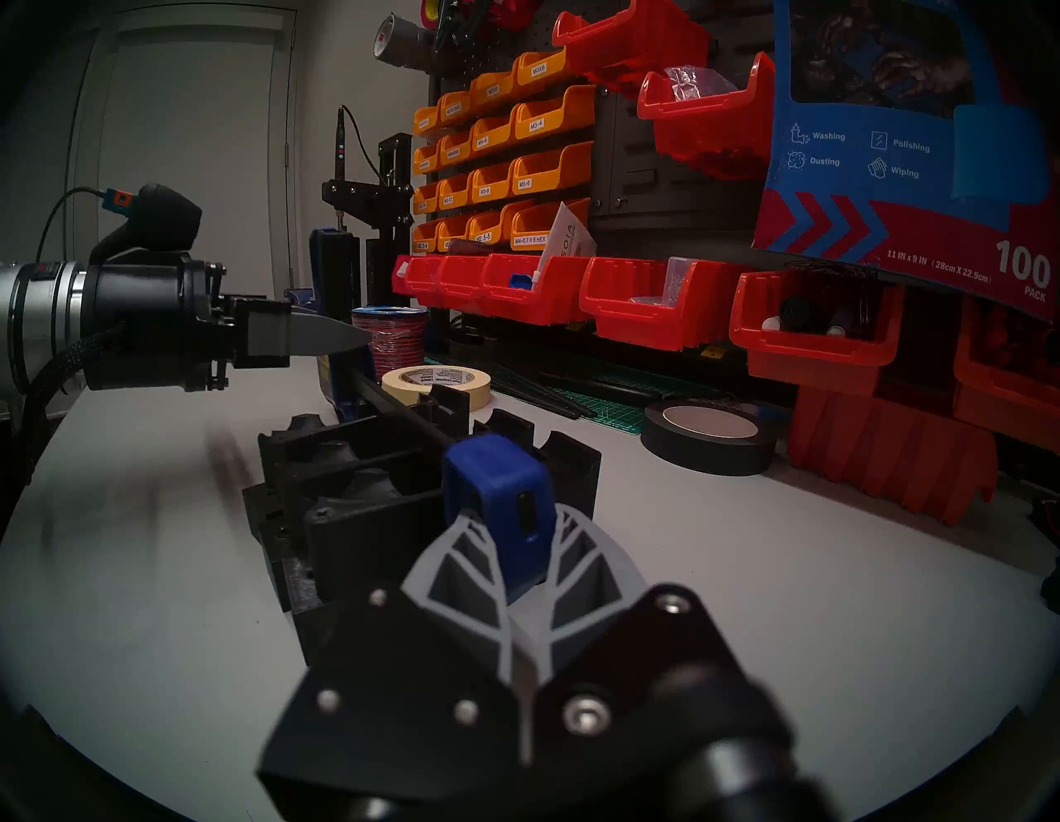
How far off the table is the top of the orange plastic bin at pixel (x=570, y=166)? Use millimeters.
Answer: 305
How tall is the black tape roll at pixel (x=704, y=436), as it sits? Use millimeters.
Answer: 25
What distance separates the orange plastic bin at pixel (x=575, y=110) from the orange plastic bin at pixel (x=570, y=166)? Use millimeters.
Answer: 73
